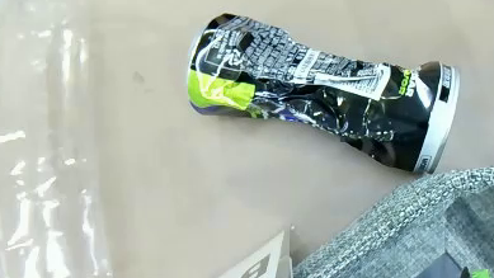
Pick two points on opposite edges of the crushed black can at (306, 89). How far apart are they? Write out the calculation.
True span: about 12.4 cm
Edge pixels: (189, 62), (451, 124)
Span in pixels = sqrt((451 - 189)^2 + (124 - 62)^2) = 269 px
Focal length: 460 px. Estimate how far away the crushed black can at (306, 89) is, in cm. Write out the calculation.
Distance from the camera = focal length * true span / span in pixels = 460 * 12.4 / 269 = 21.2 cm
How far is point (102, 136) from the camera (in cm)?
27.4
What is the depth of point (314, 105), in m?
0.211
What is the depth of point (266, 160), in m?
0.255
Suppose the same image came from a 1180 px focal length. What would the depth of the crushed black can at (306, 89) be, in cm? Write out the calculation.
Distance from the camera = focal length * true span / span in pixels = 1180 * 12.4 / 269 = 54.4 cm
